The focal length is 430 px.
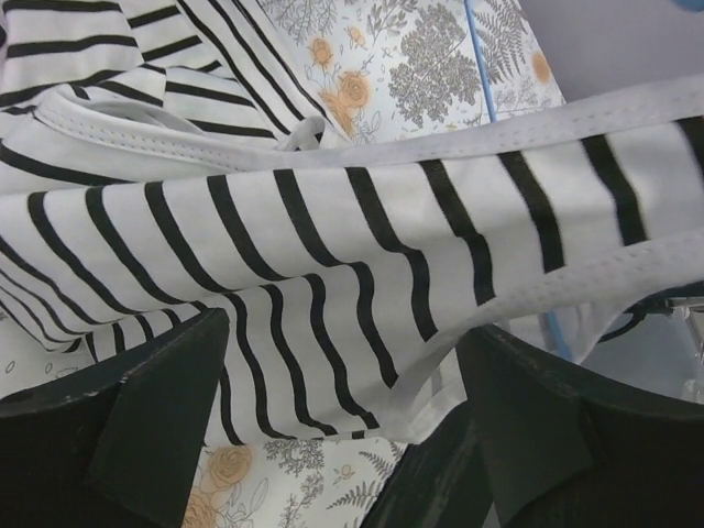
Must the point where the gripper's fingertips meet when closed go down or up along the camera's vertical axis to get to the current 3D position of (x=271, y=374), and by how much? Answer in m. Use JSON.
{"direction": "down", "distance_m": 0.024}

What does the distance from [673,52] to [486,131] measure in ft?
1.954

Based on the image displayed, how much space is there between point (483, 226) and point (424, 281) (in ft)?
0.083

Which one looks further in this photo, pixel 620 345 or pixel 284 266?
pixel 620 345

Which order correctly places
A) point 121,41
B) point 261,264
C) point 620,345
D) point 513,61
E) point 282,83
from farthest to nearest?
point 620,345
point 513,61
point 282,83
point 121,41
point 261,264

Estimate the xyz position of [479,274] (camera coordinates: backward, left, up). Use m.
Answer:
(-0.121, -0.038, -0.002)

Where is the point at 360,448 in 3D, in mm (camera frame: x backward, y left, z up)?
(-320, -12, -134)

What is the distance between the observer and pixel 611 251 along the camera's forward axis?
0.346 feet

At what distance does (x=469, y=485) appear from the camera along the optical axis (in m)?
0.385

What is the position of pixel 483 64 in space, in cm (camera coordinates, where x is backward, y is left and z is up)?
(-46.9, -15.4, 22.3)

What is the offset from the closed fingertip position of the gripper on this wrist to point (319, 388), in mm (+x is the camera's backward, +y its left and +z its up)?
(-16, 8, -28)

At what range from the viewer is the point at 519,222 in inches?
4.32

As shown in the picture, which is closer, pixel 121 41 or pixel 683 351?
pixel 121 41

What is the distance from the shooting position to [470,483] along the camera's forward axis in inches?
15.21

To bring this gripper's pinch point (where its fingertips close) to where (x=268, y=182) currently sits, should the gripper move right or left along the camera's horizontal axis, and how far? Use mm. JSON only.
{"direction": "left", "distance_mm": 20}

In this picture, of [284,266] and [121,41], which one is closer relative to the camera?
[284,266]

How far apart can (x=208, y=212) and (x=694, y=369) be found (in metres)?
0.940

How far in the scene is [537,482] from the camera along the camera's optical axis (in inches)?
3.43

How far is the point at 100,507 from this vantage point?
0.077m

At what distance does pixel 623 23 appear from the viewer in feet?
1.734

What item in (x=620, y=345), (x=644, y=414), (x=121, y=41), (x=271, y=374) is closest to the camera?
(x=644, y=414)

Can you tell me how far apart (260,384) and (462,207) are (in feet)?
0.360

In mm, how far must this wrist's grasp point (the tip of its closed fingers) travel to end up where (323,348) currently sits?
15

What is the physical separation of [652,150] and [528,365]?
5.7 centimetres

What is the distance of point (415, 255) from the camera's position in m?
0.125

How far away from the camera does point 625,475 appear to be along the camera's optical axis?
0.199 ft

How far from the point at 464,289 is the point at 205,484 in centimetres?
21.1
